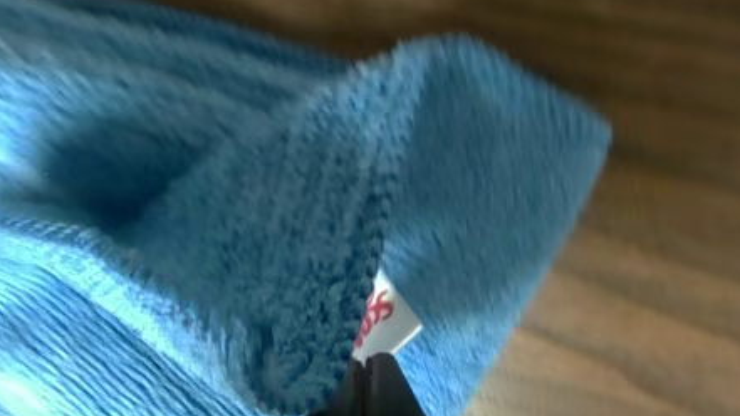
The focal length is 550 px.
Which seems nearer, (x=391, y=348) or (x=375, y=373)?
(x=375, y=373)

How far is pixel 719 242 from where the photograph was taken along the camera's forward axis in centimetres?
12.3

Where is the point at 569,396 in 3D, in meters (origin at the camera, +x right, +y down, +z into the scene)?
(0.050, 0.047, 0.139)

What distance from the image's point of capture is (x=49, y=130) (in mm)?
119

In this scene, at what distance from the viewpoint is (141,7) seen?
0.457ft

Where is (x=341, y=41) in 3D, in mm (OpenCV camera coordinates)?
(-7, -41, 133)

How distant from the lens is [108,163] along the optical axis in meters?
0.12

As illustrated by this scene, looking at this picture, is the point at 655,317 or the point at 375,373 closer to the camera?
the point at 375,373

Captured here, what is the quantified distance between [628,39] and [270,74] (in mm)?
80

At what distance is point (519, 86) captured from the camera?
116mm

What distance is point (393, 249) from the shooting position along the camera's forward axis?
0.12 m

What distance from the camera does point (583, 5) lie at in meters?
0.12

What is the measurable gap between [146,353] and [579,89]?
0.374 ft

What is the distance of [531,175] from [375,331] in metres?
0.05

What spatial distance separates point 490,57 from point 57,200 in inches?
4.02

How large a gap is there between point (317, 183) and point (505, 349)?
7.2 cm

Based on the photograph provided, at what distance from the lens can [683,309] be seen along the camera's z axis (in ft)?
0.42

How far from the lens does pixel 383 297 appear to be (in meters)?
0.12

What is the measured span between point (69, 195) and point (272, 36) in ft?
0.20

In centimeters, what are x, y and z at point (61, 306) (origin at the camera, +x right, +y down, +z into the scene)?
(-7.0, 2.2, 12.2)
